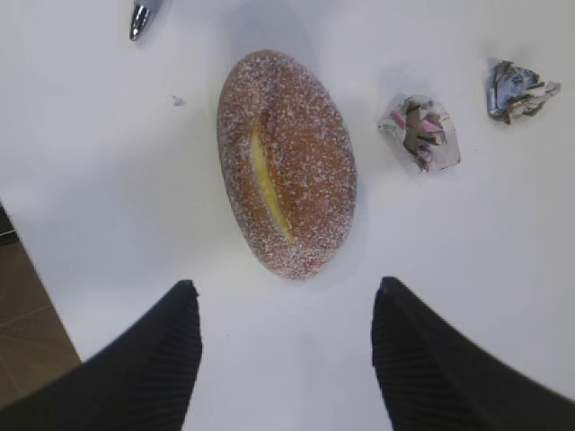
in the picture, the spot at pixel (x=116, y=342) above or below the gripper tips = Below.
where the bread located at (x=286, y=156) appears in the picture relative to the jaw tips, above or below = Above.
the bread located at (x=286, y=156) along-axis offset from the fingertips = 0.077m.
